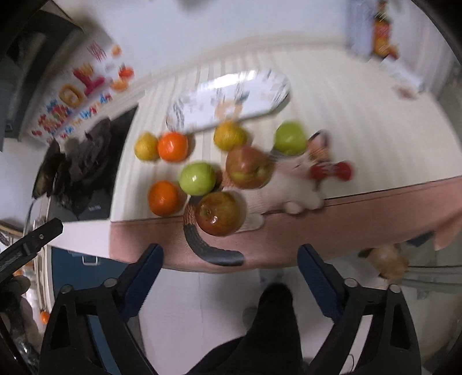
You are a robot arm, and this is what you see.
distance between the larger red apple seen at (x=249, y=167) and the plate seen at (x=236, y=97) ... 0.222 metres
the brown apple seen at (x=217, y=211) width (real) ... 0.064 metres
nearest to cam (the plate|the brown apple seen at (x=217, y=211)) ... the brown apple
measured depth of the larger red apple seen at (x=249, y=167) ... 0.239 metres
